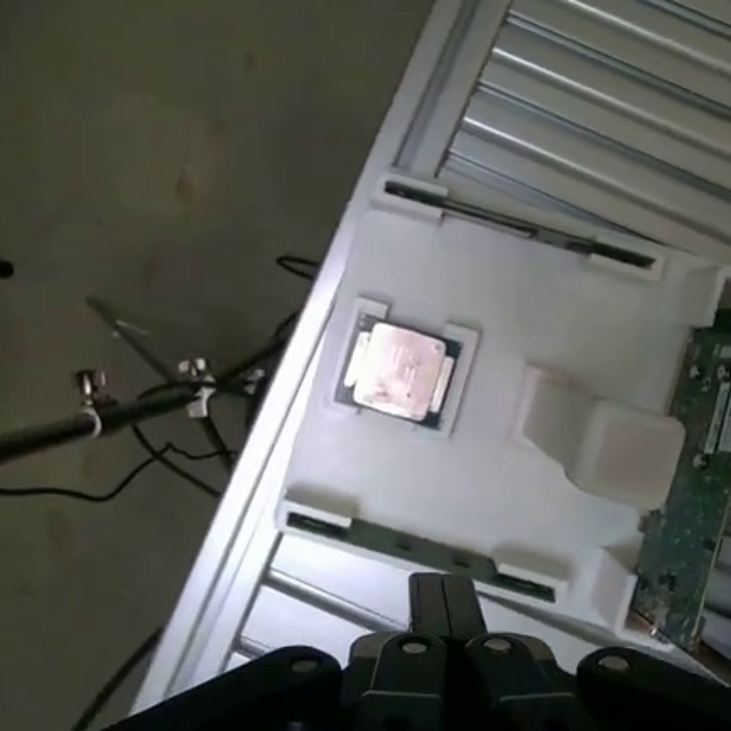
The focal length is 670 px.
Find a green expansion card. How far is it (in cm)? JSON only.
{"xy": [728, 353], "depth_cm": 29.2}
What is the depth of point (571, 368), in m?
0.34
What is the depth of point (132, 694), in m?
1.22
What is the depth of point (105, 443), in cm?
122.5
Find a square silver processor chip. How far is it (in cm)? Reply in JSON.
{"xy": [399, 370], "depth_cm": 33.0}
